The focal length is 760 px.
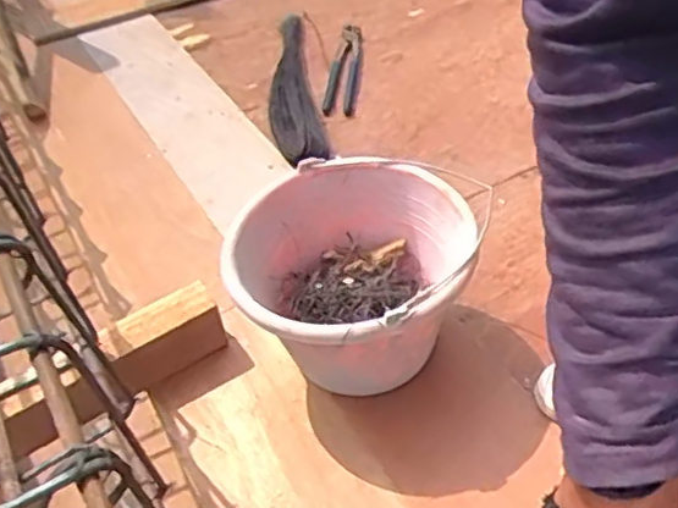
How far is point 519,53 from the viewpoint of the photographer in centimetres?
129.3

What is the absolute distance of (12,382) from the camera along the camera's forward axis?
81.2cm

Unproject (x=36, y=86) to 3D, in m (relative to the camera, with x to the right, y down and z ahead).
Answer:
(-0.542, -0.300, 1.373)

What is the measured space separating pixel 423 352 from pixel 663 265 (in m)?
0.545

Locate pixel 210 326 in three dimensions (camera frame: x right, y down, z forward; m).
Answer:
(-0.146, 0.083, 0.863)

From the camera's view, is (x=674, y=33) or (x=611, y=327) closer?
(x=674, y=33)

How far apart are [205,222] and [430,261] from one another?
1.243ft

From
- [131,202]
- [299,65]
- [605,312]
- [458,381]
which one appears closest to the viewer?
[605,312]

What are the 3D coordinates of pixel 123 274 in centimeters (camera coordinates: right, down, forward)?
(-27.6, 2.6, 97.8)

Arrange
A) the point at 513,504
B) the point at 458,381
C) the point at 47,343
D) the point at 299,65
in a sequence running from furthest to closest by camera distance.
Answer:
the point at 299,65 > the point at 458,381 > the point at 513,504 > the point at 47,343

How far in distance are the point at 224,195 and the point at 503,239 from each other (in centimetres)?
40.0

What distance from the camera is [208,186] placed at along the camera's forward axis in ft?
3.632

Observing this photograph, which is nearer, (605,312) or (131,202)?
(605,312)

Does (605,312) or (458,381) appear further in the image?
(458,381)

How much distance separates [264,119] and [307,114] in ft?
0.231

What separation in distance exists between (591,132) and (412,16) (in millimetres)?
1212

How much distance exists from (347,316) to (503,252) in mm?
269

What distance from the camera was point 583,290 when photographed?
0.964 feet

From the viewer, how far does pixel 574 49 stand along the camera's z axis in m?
0.268

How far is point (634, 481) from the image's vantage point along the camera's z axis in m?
0.277

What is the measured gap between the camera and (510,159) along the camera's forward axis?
1074 mm

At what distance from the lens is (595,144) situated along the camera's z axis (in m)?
0.277

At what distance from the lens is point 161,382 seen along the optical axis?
83.9 centimetres
